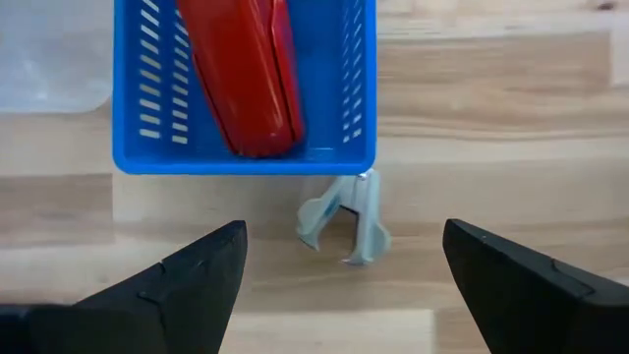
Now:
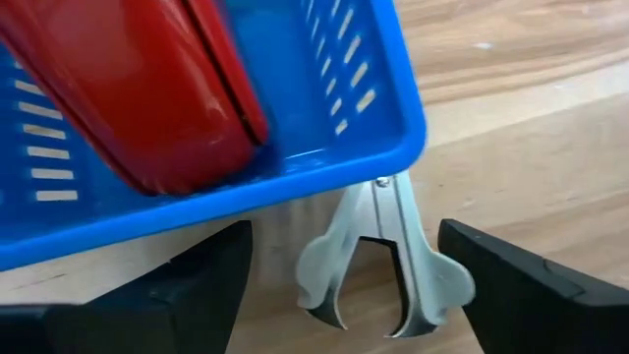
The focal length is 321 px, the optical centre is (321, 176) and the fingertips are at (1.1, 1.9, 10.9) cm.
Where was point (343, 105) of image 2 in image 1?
[349, 128]
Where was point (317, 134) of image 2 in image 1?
[332, 138]
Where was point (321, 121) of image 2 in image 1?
[336, 131]
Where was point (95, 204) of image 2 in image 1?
[194, 147]
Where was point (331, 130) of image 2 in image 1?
[340, 139]
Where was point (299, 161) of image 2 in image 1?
[316, 153]
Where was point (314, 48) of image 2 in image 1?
[343, 86]
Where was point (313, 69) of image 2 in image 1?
[338, 100]
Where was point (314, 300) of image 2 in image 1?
[305, 230]
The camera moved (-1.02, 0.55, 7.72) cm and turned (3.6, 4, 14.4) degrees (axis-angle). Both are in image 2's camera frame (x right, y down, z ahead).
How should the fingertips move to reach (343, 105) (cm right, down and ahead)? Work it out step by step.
Match in image 1: (349, 128)
Lens distortion: small
Without the rotation = (349, 128) rotated by (-3.6, -4, -14.4) degrees = (316, 146)
Disparity in y = 146 - 105 = 41 px
Pixels from centre = 146 - 176 = -30 px
Depth = (focal length * move down - pixels from centre * move ahead) / disparity = (321 * 0.55 - (-30) * 7.72) / 41 = (176.55 - (-231.6)) / 41 = 408.15 / 41 = 10.0 cm
Right of the camera = (x - centre x) * depth / focal length = (343 - 321) * 10.0 / 321 = 0.7 cm
Down from the camera = (y - centre y) * depth / focal length = (105 - 176) * 10.0 / 321 = -2.2 cm
Offset = (right, down, depth) - fingertips = (0.7, -2.2, 10.0) - (1.1, 1.9, 10.9) = (-0.4, -4.1, -0.9) cm
Between the fingers? no
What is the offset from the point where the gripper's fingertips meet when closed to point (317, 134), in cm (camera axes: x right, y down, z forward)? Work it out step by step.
Match in image 1: (332, 138)
Lens distortion: small
Without the rotation = (332, 138) rotated by (-3.6, -4, -14.4) degrees = (303, 159)
Disparity in y = 159 - 134 = 25 px
Pixels from centre = 159 - 176 = -17 px
Depth = (focal length * move down - pixels from centre * move ahead) / disparity = (321 * 0.55 - (-17) * 7.72) / 25 = (176.55 - (-131.24)) / 25 = 307.79 / 25 = 12.3 cm
Right of the camera = (x - centre x) * depth / focal length = (317 - 321) * 12.3 / 321 = -0.2 cm
Down from the camera = (y - centre y) * depth / focal length = (134 - 176) * 12.3 / 321 = -1.6 cm
Offset = (right, down, depth) - fingertips = (-0.2, -1.6, 12.3) - (1.1, 1.9, 10.9) = (-1.3, -3.5, 1.4) cm
Between the fingers? no
